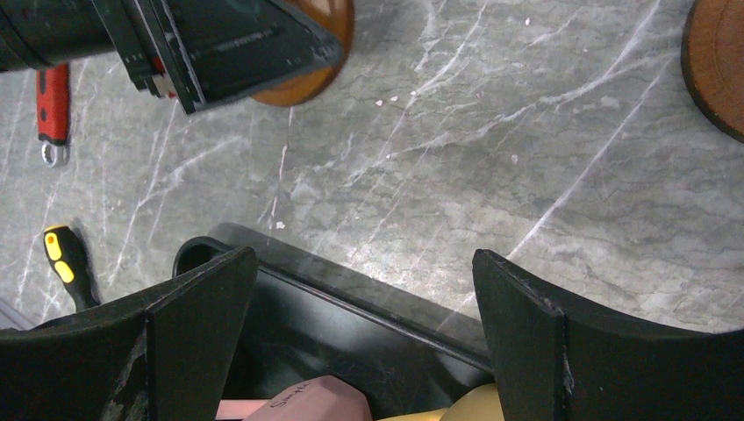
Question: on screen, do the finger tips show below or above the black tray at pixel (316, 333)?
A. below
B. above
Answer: B. above

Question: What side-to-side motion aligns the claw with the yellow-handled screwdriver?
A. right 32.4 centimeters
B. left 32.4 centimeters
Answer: B. left 32.4 centimeters

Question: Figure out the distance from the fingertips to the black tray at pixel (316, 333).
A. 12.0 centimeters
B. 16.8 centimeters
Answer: B. 16.8 centimeters

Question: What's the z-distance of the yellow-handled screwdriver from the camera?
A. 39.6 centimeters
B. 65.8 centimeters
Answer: A. 39.6 centimeters

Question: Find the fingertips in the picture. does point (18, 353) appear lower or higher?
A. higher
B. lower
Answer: B. lower

